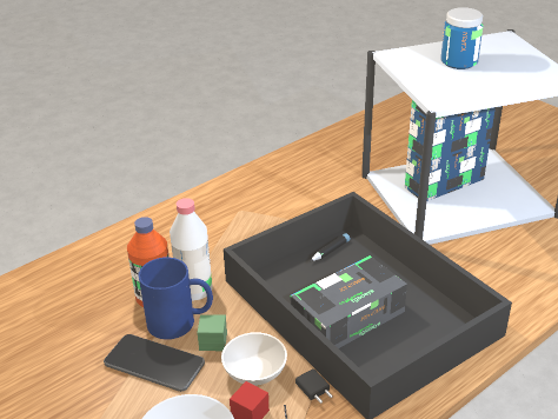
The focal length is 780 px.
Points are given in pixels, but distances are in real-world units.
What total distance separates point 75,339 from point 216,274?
0.276m

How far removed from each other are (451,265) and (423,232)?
15.2 centimetres

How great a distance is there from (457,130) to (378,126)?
364mm

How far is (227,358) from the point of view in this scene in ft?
4.105

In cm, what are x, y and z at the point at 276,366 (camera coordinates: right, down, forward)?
(-0.5, 25.1, 125.1)

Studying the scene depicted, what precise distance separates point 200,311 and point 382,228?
0.383 m

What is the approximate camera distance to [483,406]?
2356 mm

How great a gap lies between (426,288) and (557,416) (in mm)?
1177

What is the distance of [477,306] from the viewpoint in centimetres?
132.3

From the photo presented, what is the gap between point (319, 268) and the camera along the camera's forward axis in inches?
57.22

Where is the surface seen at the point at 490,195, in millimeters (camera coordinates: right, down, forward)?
(438, -28, 1623)

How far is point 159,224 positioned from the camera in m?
1.587

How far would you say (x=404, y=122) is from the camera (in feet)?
6.237

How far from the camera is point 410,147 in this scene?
158.8cm

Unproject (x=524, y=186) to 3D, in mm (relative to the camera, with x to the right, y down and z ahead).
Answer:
(517, -48, 1648)

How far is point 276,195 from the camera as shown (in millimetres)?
1660

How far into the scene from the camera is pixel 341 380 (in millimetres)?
1193
